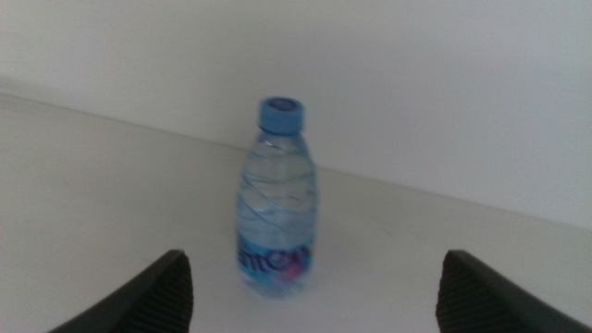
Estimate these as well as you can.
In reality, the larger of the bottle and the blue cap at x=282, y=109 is the bottle.
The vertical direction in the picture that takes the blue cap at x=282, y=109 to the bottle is down.
